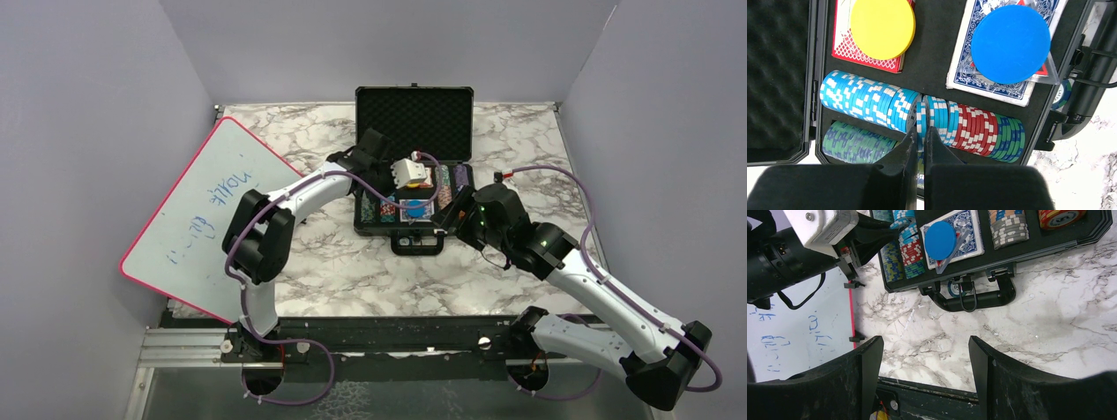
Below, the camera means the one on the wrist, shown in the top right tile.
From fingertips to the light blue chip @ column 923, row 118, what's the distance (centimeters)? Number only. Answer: 1.9
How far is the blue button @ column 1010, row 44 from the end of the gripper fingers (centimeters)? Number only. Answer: 8.7
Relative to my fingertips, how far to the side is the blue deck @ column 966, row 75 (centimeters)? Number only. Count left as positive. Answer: -3.3
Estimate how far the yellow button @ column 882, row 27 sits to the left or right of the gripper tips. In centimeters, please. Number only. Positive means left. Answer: +2.9
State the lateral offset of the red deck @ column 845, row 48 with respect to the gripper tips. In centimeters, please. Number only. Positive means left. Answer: +6.9
